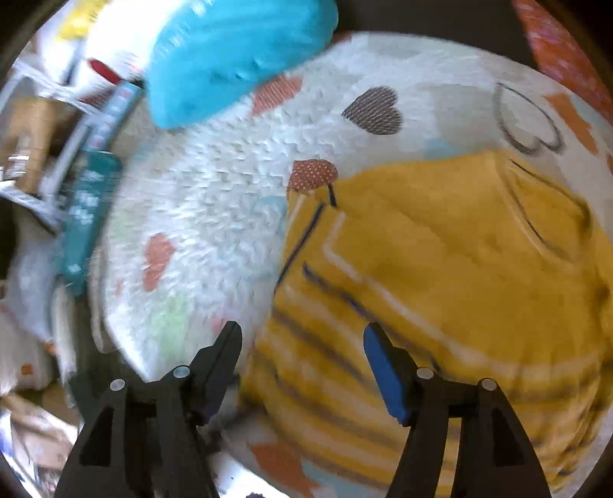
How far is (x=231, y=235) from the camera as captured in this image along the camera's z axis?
0.266 m

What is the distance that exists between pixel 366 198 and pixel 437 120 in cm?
13.3

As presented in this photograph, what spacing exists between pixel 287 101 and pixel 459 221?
272 mm

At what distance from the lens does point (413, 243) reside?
16.2 cm

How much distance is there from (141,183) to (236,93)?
26.2 cm

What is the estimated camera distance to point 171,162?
0.352 meters

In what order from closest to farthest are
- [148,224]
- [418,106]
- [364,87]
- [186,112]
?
1. [418,106]
2. [364,87]
3. [186,112]
4. [148,224]

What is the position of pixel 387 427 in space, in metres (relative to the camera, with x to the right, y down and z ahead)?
(0.065, 0.127, 0.140)

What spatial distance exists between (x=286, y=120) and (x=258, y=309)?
9.47 inches

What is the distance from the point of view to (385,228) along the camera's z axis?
173 mm

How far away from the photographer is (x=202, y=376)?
7.3 cm

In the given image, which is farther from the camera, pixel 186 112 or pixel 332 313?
pixel 186 112

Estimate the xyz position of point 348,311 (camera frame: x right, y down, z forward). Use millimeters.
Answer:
(34, 36, 170)

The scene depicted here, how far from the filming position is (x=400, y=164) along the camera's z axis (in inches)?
7.48

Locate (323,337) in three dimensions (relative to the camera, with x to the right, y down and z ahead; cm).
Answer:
(1.6, 5.6, 17.3)

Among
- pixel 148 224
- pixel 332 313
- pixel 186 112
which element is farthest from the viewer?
pixel 148 224

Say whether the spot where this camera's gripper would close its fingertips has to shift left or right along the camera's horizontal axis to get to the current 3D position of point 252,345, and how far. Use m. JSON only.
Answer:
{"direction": "left", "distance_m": 0.051}

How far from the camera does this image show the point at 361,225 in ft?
0.593

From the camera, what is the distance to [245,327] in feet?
0.758

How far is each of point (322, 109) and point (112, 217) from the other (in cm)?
48.1

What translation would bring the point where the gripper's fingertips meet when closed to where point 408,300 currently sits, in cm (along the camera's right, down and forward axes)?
(7.4, -1.0, 2.5)

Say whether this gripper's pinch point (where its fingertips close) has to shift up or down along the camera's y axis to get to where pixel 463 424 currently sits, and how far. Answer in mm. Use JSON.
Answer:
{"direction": "down", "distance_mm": 21}

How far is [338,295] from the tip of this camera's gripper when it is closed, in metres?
0.054

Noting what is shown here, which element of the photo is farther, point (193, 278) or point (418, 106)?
point (193, 278)

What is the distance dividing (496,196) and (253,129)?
1.007 feet

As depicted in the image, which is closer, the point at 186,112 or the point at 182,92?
the point at 182,92

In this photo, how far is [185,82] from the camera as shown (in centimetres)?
24.7
